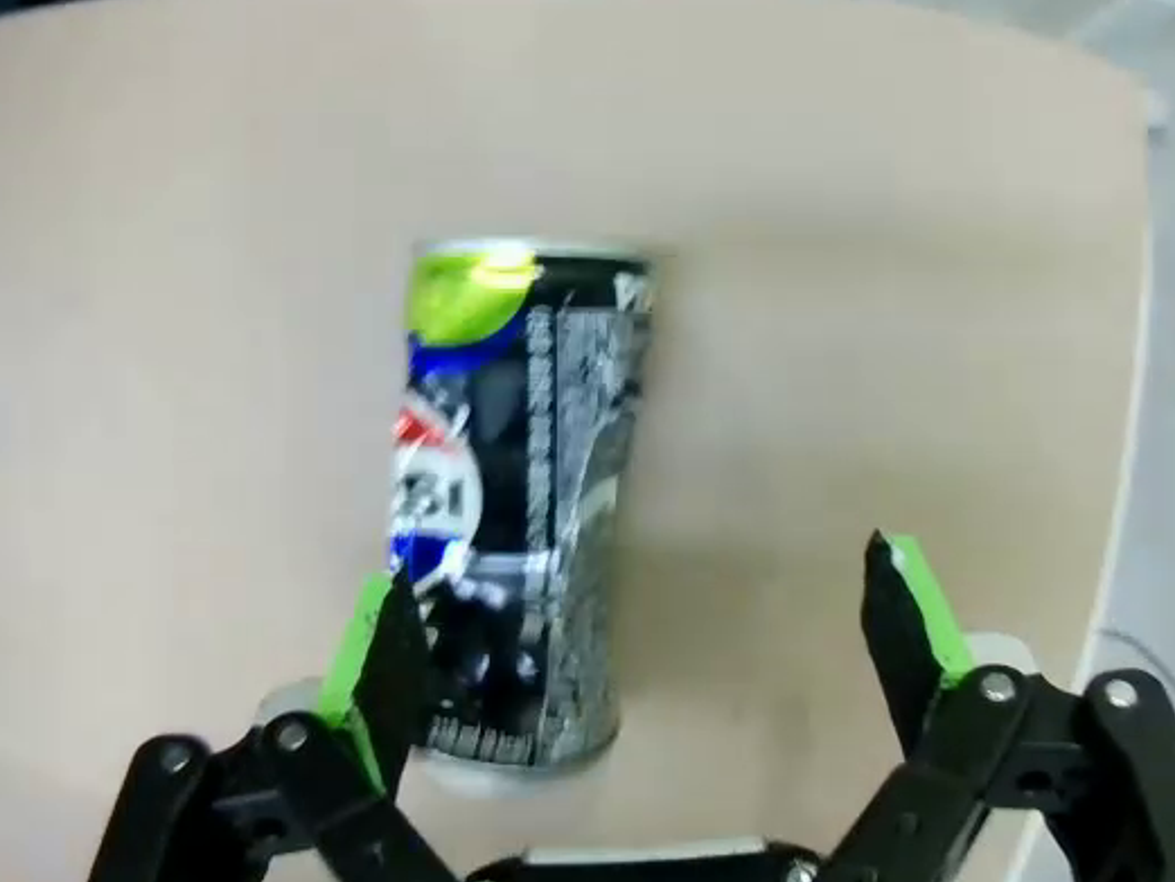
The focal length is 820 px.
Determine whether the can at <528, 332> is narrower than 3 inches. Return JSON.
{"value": true}

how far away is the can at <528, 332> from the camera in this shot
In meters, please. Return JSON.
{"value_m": 0.155}

